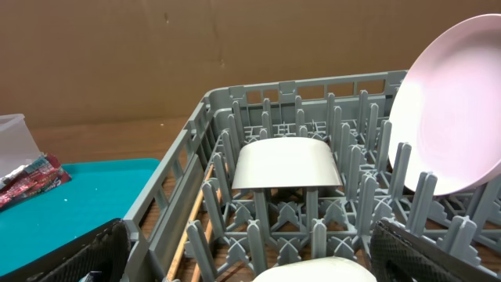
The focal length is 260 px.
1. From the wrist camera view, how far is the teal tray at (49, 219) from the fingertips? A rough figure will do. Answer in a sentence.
I'd put it at 42 cm.
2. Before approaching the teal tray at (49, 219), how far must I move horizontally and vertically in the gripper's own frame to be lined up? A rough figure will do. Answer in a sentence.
The gripper should go 30 cm to the left and 19 cm down.
